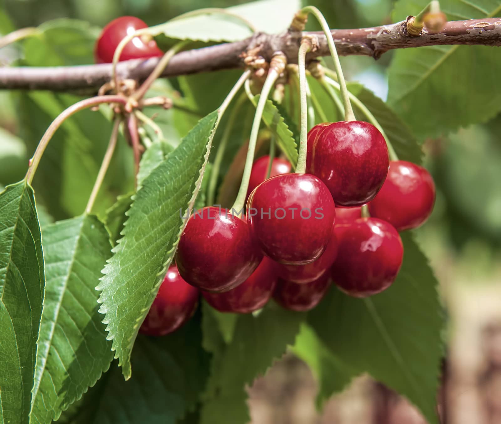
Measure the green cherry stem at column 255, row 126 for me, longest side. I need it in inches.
1.8

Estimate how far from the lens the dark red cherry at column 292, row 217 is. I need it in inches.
7.5

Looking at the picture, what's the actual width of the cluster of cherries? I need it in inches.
2.6

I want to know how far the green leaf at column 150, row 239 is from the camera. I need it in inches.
8.0

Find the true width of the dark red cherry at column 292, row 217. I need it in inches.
0.9

